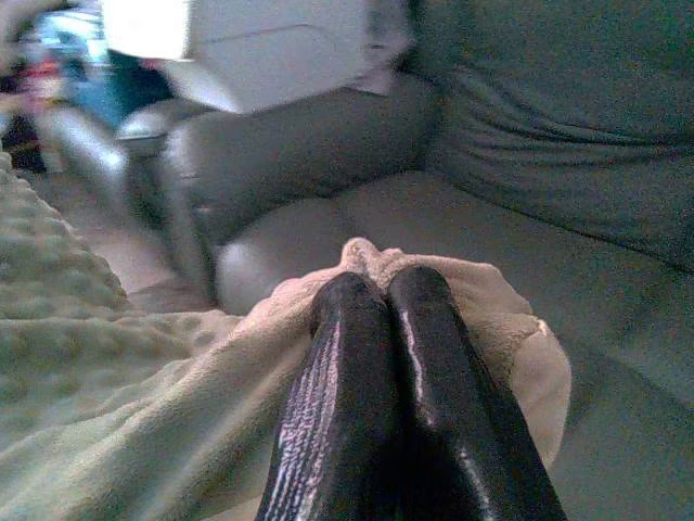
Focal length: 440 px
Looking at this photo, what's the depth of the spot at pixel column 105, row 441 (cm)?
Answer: That's 8.5 cm.
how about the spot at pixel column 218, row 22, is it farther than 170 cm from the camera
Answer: No
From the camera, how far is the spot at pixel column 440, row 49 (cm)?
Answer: It's roughly 99.8 cm from the lens.
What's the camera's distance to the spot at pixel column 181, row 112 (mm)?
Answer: I'd estimate 887 mm.
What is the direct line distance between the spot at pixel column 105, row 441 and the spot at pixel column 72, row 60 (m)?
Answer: It comes to 1.410 m.
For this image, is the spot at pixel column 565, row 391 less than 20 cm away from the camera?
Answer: Yes
